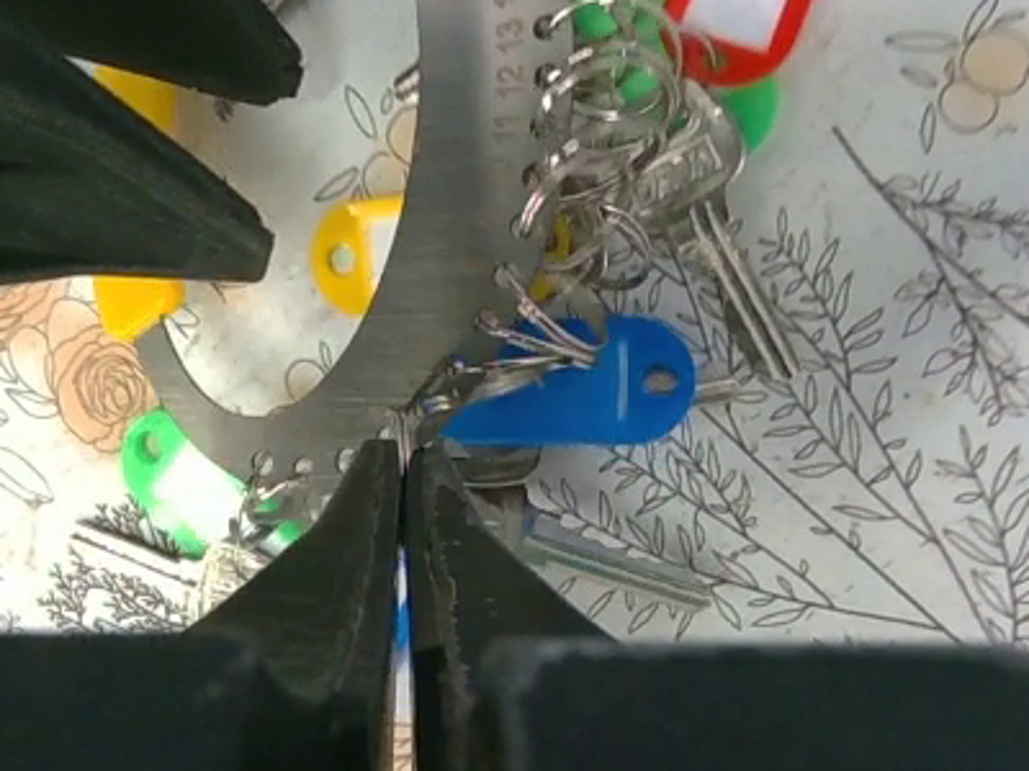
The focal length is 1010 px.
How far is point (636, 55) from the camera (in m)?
0.158
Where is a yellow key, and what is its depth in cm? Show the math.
Pixel: (353, 242)
Opposite edges: (331, 303), (367, 199)
Size in the image = √((367 - 331)² + (303 - 199)²) = 110 px
Actual size ≈ 2.1 cm
Depth = focal length × actual size / size in the image = 1010 × 2.1 / 110 = 19.3 cm
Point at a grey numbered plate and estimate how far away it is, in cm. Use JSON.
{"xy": [484, 57], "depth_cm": 15.6}
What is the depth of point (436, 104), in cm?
15.8
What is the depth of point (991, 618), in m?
0.157
